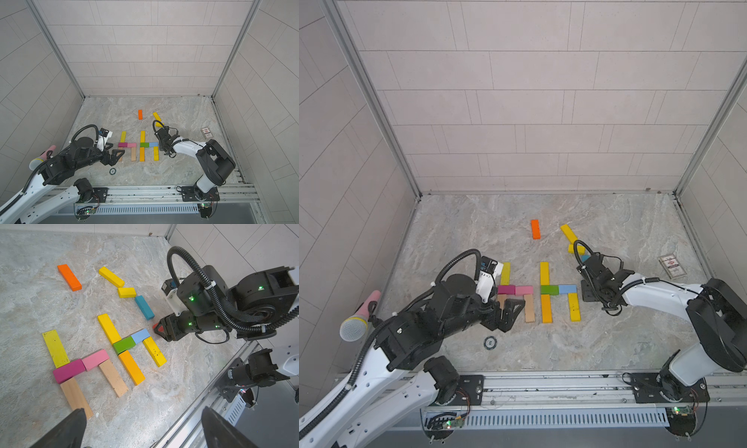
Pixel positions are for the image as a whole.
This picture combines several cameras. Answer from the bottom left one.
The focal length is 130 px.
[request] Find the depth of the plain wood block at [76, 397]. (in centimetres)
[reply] ~25.3cm
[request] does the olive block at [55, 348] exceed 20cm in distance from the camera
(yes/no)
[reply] yes
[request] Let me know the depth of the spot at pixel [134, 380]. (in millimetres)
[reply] ~317mm
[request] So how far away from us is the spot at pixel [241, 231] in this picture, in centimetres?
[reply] ~56.2cm
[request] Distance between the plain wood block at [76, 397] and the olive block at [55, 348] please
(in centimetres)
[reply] ~11.4cm
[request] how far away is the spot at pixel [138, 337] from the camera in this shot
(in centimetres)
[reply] ~37.8cm
